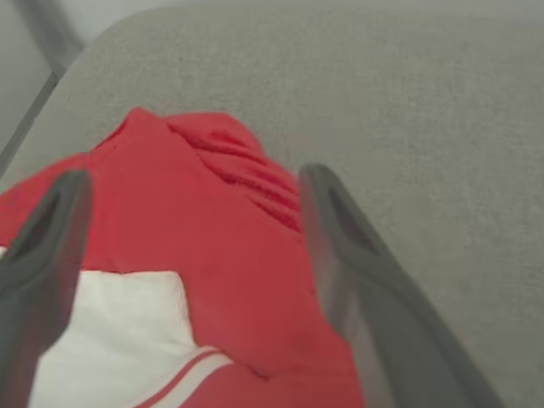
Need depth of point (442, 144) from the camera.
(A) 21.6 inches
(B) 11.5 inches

B

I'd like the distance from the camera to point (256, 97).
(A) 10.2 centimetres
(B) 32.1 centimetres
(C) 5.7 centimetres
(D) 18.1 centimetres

B

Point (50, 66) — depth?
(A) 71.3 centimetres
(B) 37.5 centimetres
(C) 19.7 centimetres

A

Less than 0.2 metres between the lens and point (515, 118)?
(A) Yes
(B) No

B

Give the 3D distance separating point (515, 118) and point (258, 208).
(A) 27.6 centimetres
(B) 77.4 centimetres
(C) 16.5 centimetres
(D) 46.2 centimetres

C

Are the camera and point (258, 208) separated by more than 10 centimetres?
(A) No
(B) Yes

B

